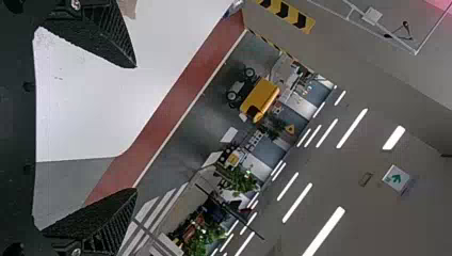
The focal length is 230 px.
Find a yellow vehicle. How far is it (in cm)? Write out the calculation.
Pixel: (261, 98)
Edges: (248, 116), (271, 82)
Span in the image = sqrt((271 - 248)**2 + (116 - 82)**2) = 41 px
Physical span ~ 71.5 cm
Distance = focal length * physical span / span in the image = 230 * 71.5 / 41 = 401.1 cm
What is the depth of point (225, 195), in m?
10.451
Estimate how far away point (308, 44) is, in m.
2.299
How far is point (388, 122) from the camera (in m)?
4.384
